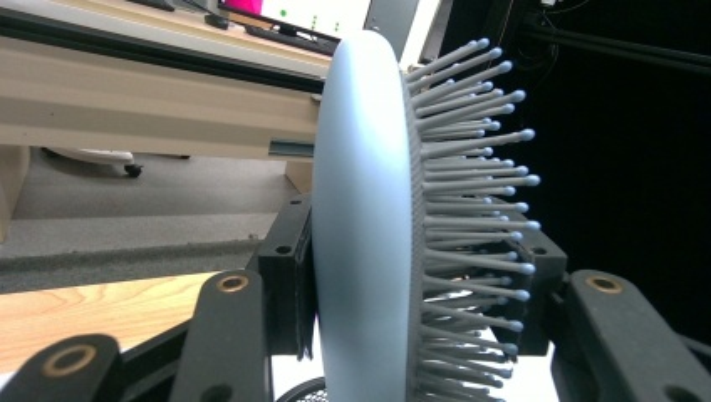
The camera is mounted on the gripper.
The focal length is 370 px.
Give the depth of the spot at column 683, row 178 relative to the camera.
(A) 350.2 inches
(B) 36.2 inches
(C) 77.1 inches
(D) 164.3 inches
(B)
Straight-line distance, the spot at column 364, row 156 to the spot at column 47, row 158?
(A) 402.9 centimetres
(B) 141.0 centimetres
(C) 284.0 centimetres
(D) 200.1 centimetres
(D)
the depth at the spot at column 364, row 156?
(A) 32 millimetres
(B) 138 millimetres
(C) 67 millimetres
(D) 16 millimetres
(C)
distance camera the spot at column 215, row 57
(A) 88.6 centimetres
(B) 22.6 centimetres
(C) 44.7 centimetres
(A)
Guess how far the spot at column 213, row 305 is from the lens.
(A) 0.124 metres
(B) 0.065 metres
(B)
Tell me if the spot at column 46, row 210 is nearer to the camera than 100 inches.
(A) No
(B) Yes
(B)
